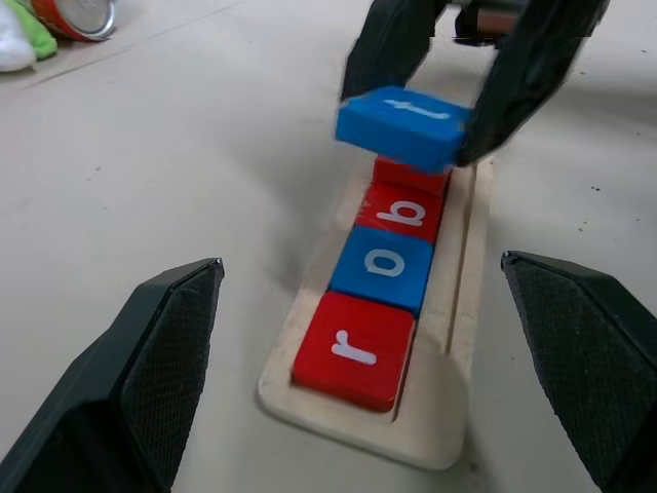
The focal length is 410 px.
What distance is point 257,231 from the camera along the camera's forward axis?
16.7 cm

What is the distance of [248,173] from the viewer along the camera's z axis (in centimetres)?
19.3

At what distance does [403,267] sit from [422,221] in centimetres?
2.6

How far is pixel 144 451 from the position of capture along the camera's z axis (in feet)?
0.201

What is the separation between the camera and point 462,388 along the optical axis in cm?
12.1

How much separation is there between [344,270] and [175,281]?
72 millimetres

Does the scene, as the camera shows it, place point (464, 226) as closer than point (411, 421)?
No

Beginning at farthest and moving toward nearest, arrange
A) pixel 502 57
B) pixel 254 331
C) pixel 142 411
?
1. pixel 254 331
2. pixel 502 57
3. pixel 142 411

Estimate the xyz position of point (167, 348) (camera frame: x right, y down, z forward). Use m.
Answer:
(-0.028, 0.018, 0.070)

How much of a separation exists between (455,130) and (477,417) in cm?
8.1

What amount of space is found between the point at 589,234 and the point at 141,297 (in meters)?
0.170

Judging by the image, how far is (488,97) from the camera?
10.4 cm

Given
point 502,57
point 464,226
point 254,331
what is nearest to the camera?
point 502,57

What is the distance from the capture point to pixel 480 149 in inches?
4.23

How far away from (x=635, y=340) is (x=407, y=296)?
0.077 m

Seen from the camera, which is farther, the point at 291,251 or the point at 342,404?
the point at 291,251

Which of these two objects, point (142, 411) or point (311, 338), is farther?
point (311, 338)

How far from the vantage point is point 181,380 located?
7.4 centimetres

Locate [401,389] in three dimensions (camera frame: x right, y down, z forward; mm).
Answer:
(22, 43, 121)

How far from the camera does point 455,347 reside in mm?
130

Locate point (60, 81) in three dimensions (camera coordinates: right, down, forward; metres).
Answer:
(-0.176, -0.108, 0.258)

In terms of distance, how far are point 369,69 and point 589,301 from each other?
88 millimetres

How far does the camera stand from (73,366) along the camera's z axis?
0.198 ft
